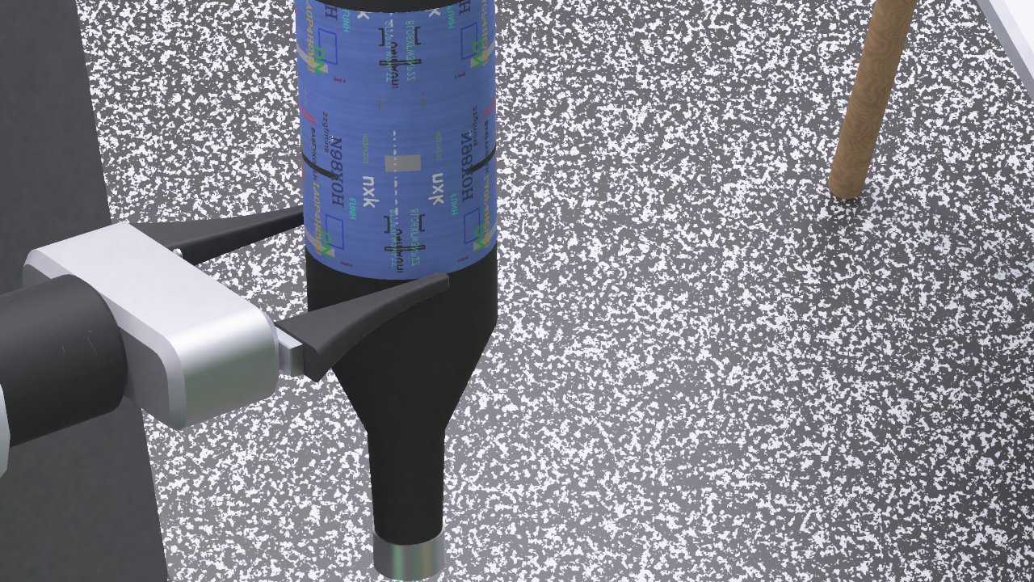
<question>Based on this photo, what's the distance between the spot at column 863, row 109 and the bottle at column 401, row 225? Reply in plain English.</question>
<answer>Straight-line distance, the spot at column 863, row 109 to the bottle at column 401, row 225: 119 cm.</answer>
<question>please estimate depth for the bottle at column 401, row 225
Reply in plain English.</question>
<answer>The distance from the camera to the bottle at column 401, row 225 is 119 cm.</answer>
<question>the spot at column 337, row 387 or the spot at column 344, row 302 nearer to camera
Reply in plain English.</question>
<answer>Between the spot at column 337, row 387 and the spot at column 344, row 302, the one closer to the camera is the spot at column 344, row 302.</answer>
